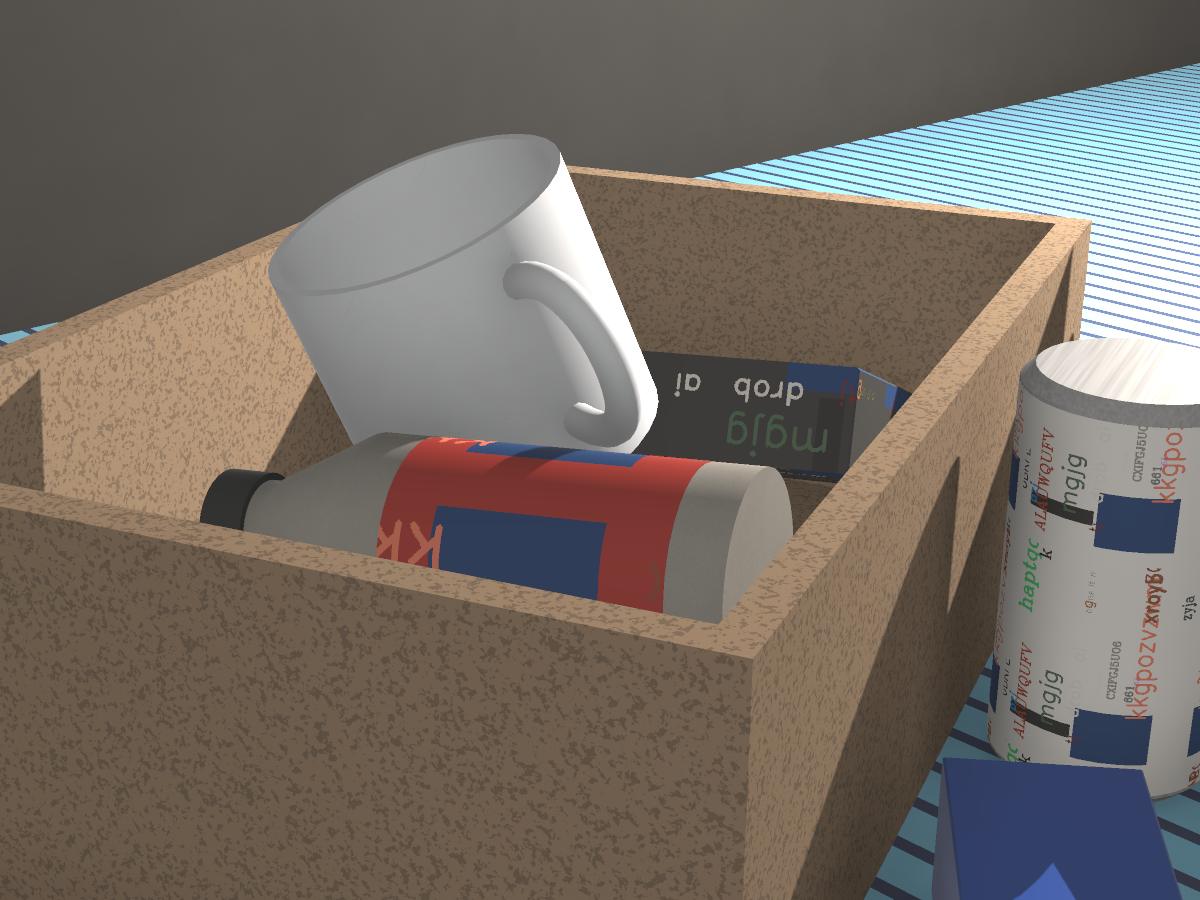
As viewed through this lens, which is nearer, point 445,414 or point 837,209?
point 445,414

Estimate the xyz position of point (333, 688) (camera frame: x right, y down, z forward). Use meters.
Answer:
(-0.058, 0.052, 0.405)

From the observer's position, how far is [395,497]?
18.83 inches

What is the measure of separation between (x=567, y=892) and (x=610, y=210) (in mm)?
401

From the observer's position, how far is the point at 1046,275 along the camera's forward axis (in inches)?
24.21

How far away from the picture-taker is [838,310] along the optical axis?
72.5cm

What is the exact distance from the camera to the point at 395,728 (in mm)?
401

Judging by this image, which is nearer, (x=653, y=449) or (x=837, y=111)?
(x=653, y=449)

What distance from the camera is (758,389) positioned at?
625 mm

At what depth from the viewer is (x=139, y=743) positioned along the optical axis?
434 millimetres

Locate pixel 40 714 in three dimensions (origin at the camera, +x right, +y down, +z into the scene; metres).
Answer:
(-0.133, 0.063, 0.444)

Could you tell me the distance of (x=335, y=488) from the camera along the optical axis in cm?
48.5

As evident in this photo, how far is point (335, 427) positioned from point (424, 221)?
0.14 metres

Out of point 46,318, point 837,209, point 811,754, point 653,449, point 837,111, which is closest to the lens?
point 811,754

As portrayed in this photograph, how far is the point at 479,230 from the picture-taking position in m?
0.58

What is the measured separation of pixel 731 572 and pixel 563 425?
0.315ft

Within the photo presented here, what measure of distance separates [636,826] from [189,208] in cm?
68.5
